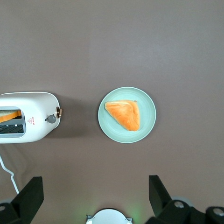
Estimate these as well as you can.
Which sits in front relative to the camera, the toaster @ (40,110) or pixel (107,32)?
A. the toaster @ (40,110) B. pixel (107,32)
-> A
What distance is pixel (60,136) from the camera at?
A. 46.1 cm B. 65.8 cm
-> B
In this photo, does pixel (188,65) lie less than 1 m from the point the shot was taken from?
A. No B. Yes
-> B
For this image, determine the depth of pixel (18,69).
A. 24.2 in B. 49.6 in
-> A
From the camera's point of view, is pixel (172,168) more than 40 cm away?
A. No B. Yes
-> B
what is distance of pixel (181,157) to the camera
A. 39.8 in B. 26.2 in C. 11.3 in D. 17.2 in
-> B
